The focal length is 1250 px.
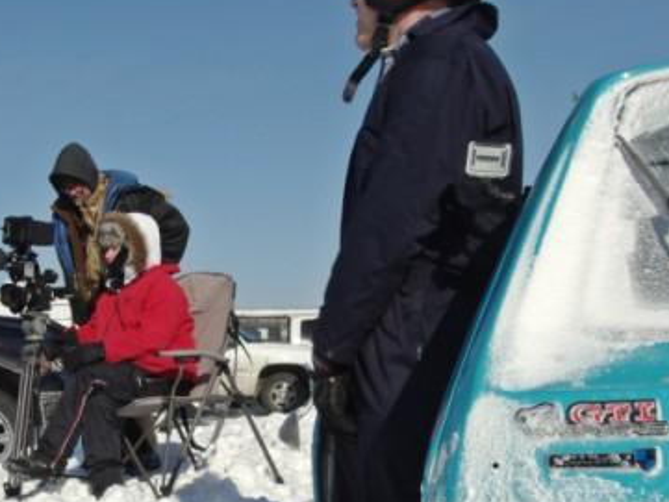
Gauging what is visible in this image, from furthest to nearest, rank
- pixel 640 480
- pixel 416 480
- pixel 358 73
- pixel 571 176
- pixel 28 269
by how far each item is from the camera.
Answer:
pixel 28 269, pixel 358 73, pixel 416 480, pixel 571 176, pixel 640 480

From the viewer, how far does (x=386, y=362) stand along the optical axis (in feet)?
9.96

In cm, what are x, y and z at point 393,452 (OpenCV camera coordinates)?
(14, 48, 295)

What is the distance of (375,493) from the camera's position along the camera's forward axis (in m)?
3.05

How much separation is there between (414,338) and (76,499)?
3851 millimetres

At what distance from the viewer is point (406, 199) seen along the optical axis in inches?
118

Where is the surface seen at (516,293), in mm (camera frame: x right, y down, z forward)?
(312, 76, 2225)

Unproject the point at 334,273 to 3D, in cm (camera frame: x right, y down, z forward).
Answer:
(0, 5, 306)

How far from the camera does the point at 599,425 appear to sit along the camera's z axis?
1.92 m

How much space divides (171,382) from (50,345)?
815 mm

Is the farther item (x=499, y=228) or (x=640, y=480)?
(x=499, y=228)

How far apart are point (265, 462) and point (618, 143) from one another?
5.42m

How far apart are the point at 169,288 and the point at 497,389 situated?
550cm

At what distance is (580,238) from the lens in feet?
7.64

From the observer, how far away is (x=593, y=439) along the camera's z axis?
1.91 meters

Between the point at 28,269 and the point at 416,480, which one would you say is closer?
the point at 416,480

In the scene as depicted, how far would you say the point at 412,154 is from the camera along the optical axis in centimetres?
299

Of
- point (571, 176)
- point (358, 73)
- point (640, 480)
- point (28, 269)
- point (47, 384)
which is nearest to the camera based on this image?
point (640, 480)

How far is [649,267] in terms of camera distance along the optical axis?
7.47 ft

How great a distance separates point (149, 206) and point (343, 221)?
17.3ft

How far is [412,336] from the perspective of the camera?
9.99 ft

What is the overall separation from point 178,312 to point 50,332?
929 millimetres

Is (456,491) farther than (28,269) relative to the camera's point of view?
No
